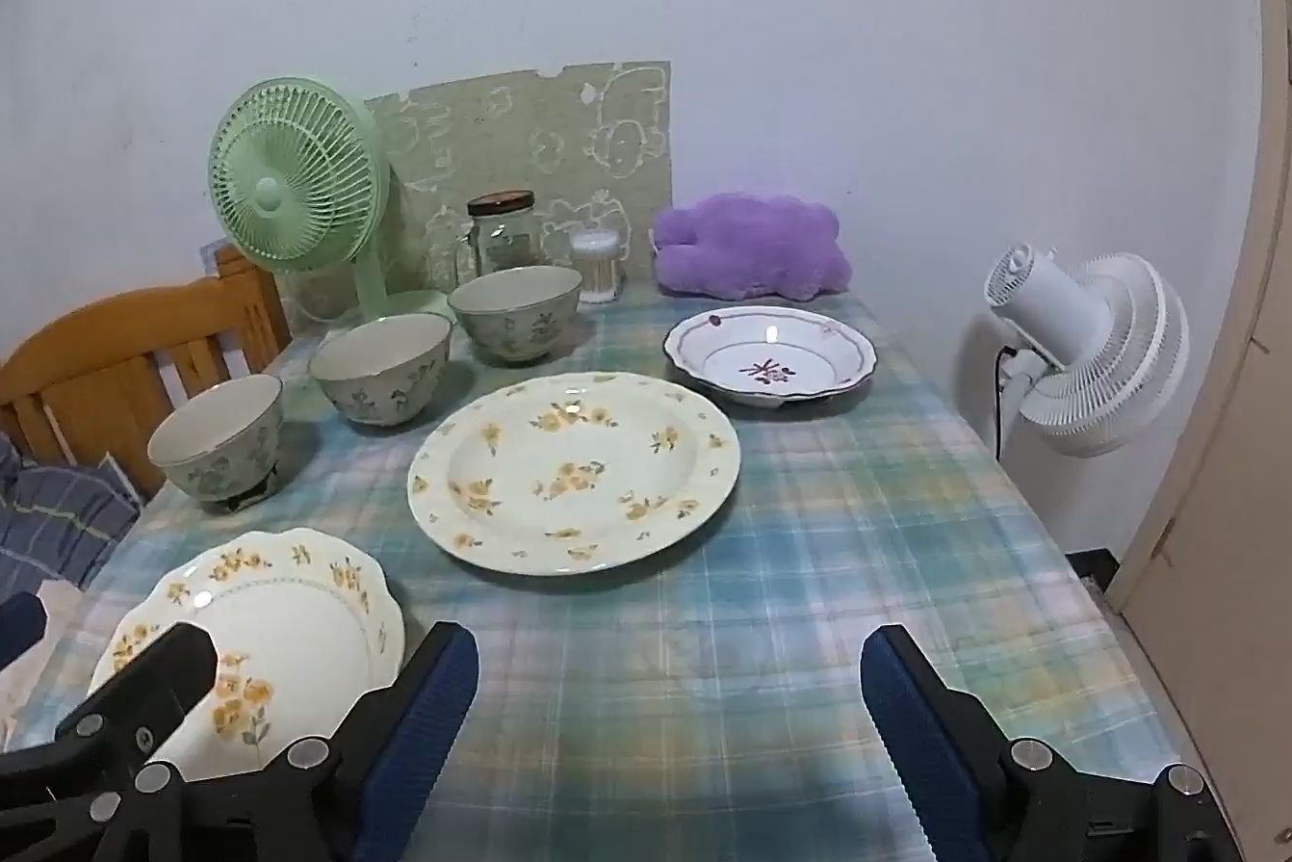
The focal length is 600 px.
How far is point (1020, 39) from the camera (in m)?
0.52
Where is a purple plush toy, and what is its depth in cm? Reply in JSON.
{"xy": [733, 248], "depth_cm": 62.3}
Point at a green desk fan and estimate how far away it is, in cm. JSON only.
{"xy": [299, 165], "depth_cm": 40.3}
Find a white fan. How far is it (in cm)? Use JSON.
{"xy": [1097, 369], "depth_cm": 56.8}
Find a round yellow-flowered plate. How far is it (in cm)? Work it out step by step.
Pixel: (594, 469)
Endpoints: (407, 487), (740, 459)
Size in pixels = √((740 − 407)² + (487 − 459)²) = 334 px
True size ≈ 20.2 cm
Depth = focal length × true size ÷ size in pixels = 600 × 20.2 ÷ 334 = 36.3 cm
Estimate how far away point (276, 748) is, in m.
0.22
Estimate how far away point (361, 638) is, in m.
0.27
